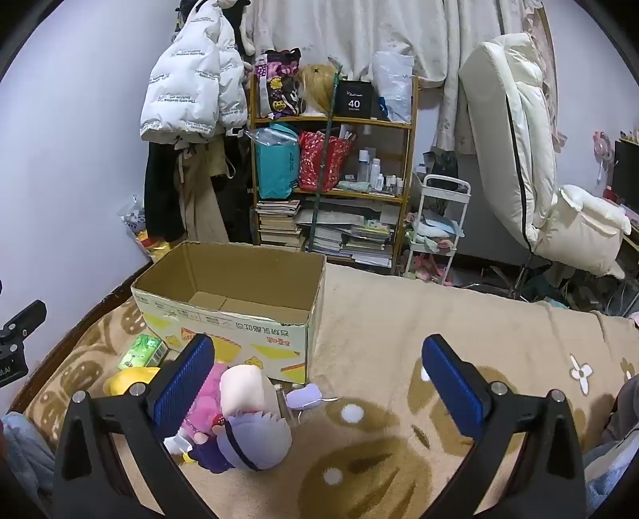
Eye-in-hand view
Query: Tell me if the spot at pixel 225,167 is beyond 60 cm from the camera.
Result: Yes.
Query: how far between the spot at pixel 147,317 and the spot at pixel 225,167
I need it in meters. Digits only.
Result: 0.952
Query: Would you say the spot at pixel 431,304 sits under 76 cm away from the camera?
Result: Yes.
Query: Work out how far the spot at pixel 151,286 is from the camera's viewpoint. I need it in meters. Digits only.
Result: 0.299
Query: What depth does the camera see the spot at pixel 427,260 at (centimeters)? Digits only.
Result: 120.0
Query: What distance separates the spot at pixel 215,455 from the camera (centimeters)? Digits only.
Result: 16.7
